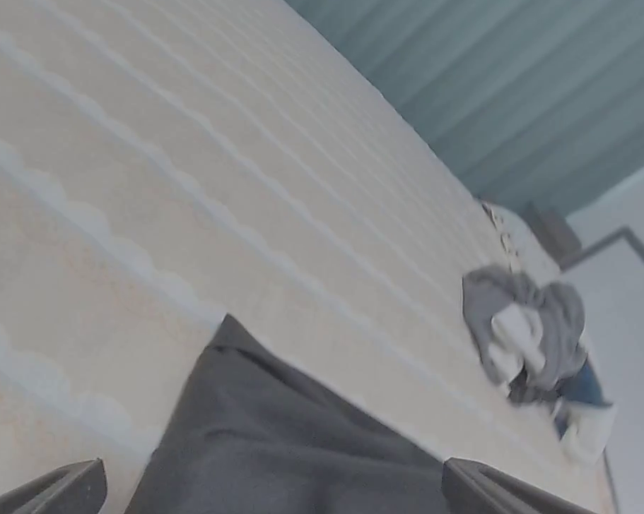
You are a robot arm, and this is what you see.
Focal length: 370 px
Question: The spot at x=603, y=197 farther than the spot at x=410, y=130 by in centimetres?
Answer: Roughly 37.5 centimetres.

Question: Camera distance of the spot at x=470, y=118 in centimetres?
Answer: Roughly 147.7 centimetres.

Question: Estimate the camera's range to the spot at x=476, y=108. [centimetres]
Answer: Roughly 144.6 centimetres.

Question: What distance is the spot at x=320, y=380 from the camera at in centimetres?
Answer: Roughly 22.0 centimetres.

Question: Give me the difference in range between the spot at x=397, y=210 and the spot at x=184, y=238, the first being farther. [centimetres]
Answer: Roughly 32.6 centimetres.

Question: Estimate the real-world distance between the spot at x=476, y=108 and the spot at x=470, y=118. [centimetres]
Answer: Roughly 5.0 centimetres.

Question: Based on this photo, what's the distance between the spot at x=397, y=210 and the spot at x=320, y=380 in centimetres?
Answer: Roughly 35.7 centimetres.

